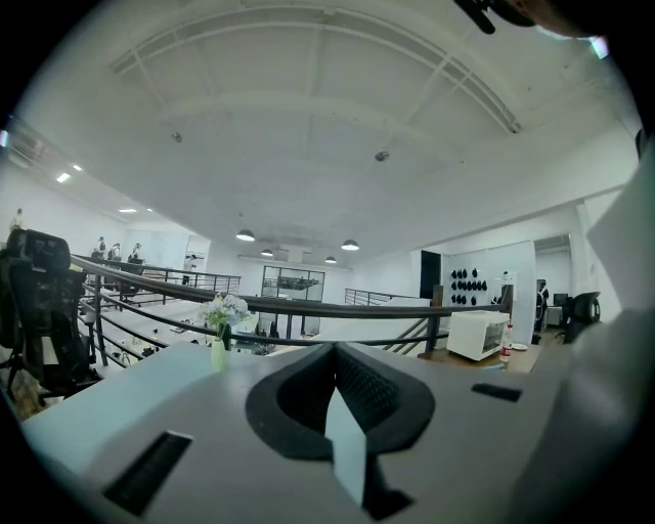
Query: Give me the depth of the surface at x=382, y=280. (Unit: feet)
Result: The z-distance from the camera to the surface at x=382, y=280 is 16.7 feet.
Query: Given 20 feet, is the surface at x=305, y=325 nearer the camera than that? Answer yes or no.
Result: No.
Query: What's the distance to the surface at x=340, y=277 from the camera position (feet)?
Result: Looking through the camera, the surface at x=340, y=277 is about 25.2 feet away.
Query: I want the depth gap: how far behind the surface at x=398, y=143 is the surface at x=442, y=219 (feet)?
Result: With the surface at x=398, y=143 set to zero depth, the surface at x=442, y=219 sits at 1.3 feet.
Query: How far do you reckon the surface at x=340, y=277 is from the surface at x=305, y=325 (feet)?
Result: From the surface at x=340, y=277 to the surface at x=305, y=325 it is 10.1 feet.
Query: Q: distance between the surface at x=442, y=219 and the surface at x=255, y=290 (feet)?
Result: The 3D distance between the surface at x=442, y=219 and the surface at x=255, y=290 comes to 24.1 feet.
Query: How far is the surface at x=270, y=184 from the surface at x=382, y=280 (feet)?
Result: As the crow flies, the surface at x=270, y=184 to the surface at x=382, y=280 is 14.4 feet.
